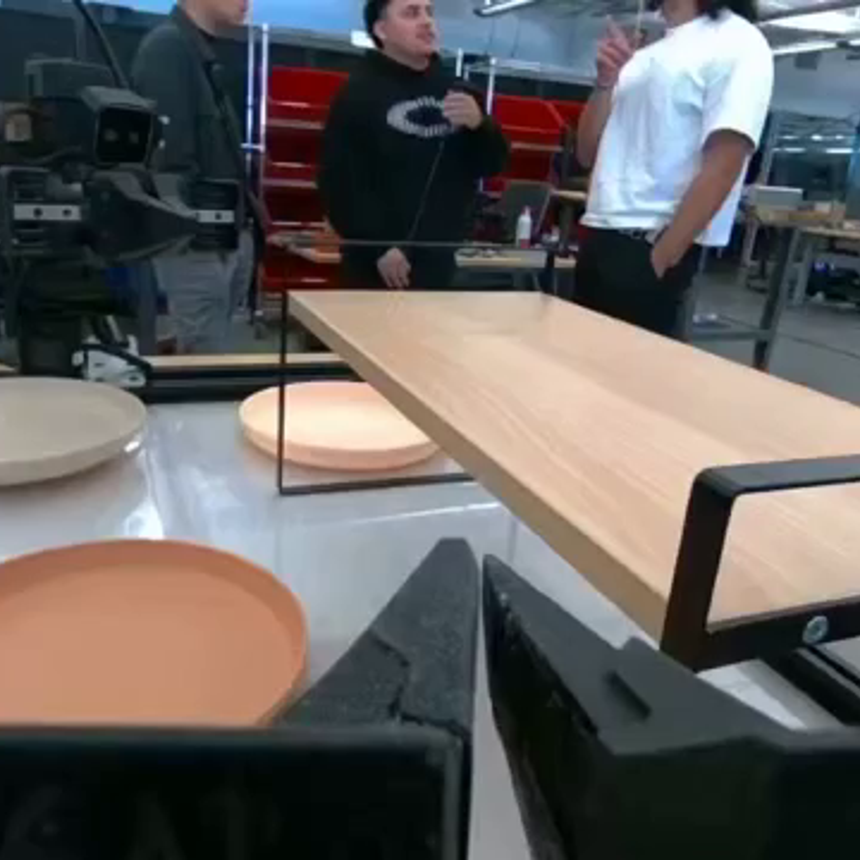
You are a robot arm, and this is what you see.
If you want to line up with the terracotta plate at column 118, row 631, is it a left or a right move?
Answer: Left.
How far forward until the jaws are level with the terracotta plate at column 118, row 631, in mm?
Answer: 221 mm.
